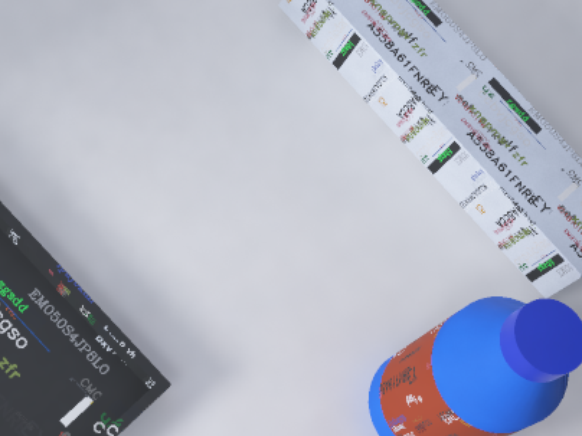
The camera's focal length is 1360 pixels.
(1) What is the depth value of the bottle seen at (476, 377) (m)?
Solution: 0.544 meters.
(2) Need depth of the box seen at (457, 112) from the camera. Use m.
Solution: 0.657 meters.
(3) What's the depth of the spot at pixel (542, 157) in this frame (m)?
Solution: 0.663 meters.
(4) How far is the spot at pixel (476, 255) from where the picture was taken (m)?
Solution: 0.676 meters.
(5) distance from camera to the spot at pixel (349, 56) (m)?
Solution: 0.674 meters.
